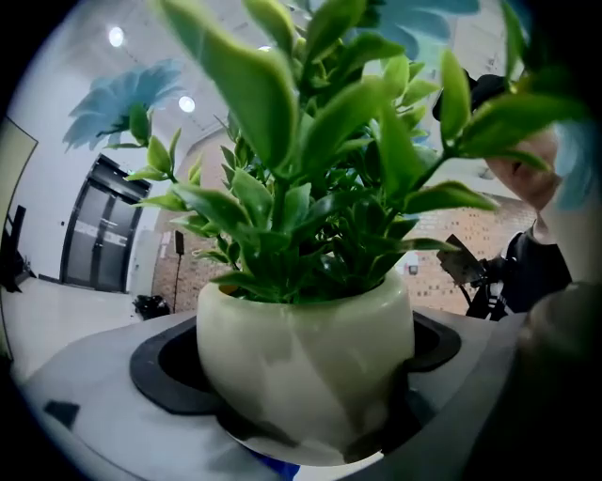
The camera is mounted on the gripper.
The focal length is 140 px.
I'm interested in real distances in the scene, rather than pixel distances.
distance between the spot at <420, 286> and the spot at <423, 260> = 0.3 meters.
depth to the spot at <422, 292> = 1.2 meters.
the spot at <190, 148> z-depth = 3.8 meters.
